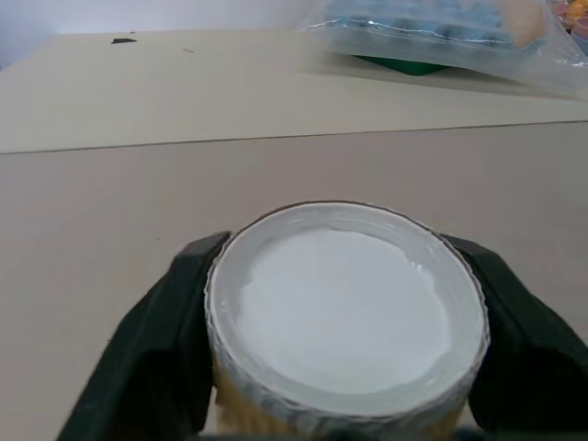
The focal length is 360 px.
depth to the surface at column 335, row 323 ... 6 cm
more distant of the surface at column 183, row 285 / the surface at column 115, row 157 ... the surface at column 115, row 157
the surface at column 331, row 218 z-depth ... 8 cm
the surface at column 402, row 378 observed depth ... 6 cm
the surface at column 301, row 268 z distance from camera ... 7 cm
